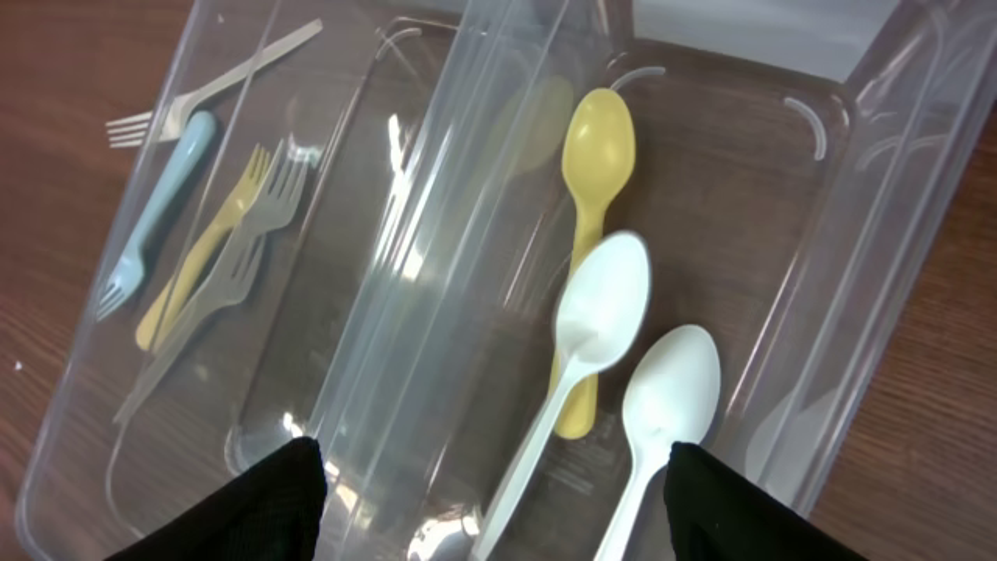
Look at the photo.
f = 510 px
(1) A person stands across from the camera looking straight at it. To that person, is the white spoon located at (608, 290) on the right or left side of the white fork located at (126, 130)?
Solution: left
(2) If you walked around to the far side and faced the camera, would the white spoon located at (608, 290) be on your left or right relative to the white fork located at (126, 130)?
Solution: left
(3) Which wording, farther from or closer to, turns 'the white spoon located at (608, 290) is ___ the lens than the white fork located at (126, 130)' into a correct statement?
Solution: closer to
